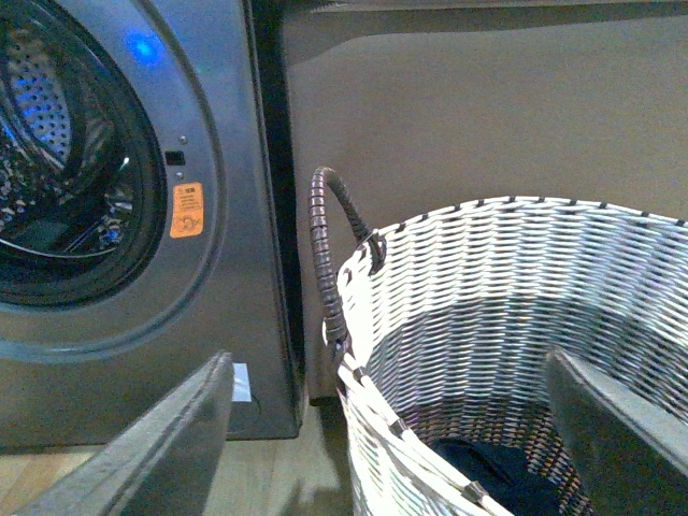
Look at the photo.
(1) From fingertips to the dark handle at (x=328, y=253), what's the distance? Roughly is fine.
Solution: Looks like 12 cm.
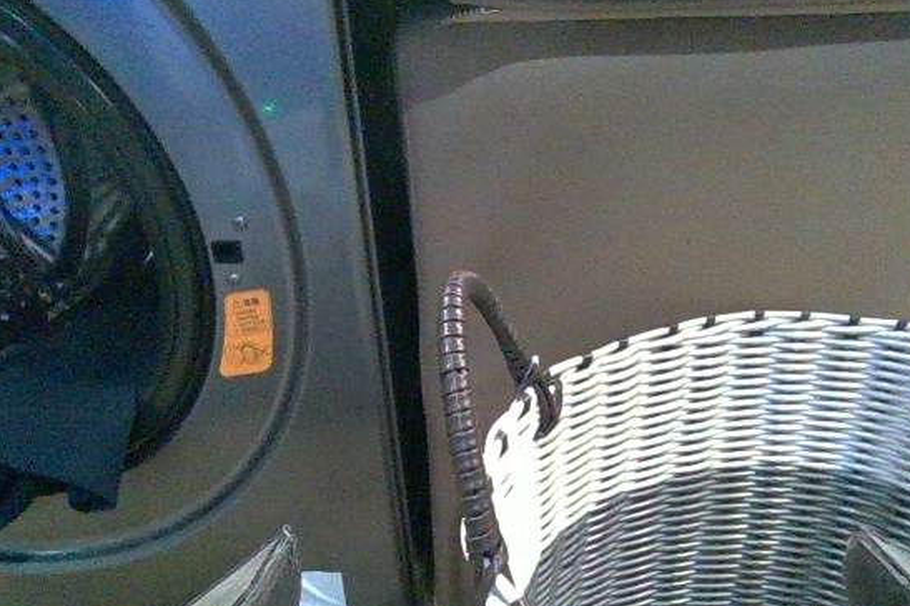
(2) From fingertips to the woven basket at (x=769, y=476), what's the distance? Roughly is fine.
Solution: Looks like 41 cm.
